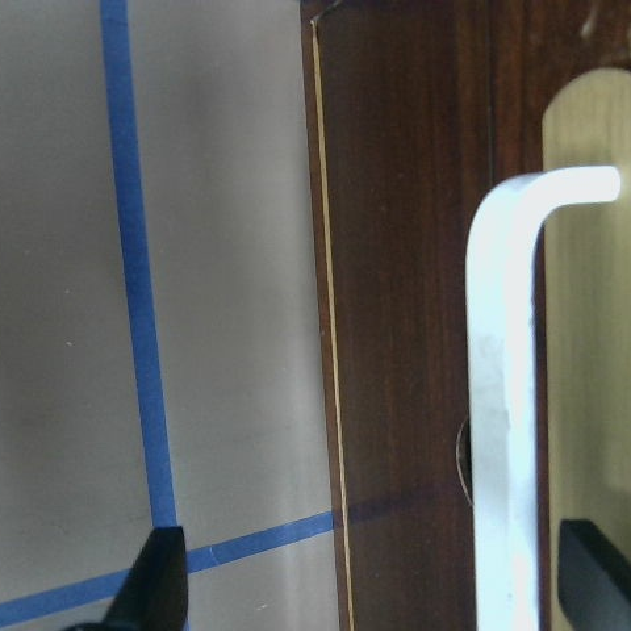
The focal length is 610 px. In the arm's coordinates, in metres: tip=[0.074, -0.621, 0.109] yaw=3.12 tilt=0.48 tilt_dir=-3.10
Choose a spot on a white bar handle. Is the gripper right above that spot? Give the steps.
White bar handle: pixel (505, 393)
Where the gripper would land: (226, 432)
Error right in the image ≈ 0.011 m
Error up in the image ≈ 0.044 m
Image right, in the arm's axes = (cos(yaw), sin(yaw)) = (cos(3.12), sin(3.12)) = (-1.000, 0.022)
Image up, in the arm's axes = (-sin(yaw), cos(yaw)) = (-0.022, -1.000)
Move = error right × image right + error up × image up = 0.011 × (-1.000, 0.022) + 0.044 × (-0.022, -1.000) = (-0.012, -0.044) m
New position = tip + move = (0.074, -0.621) + (-0.012, -0.044) = (0.062, -0.665) m
Distance to move = √((-0.012)² + (-0.044)²) = 0.046 m
Lined up (within 0.02 m)? 0.046 ≥ 0.02, so no
